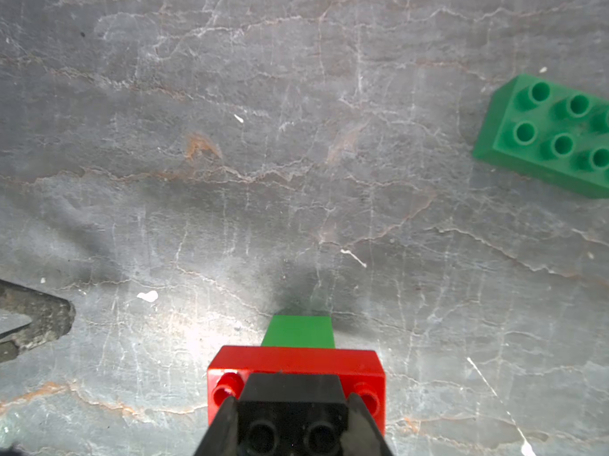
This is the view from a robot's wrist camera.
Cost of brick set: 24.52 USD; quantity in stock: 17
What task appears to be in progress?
Stacking or assembling toy bricks
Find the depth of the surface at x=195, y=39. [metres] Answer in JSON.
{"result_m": 0.157}
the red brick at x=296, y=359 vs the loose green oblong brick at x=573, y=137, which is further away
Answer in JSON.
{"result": "loose green oblong brick"}
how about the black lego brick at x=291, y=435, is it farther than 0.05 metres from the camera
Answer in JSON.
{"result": true}
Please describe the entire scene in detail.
Several toy building bricks are seen from above on a grey, stone-like surface with pale cracks and rust-coloured marks. A black brick, a red brick and a green piece appear together at the bottom of the view, while a separate green brick with round studs lies at the upper right. Part of a dark, worn object is visible at the left edge.
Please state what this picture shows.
The picture shows green, red and black toy bricks on a grey, veined surface, viewed from above.
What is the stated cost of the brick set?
24.52 USD
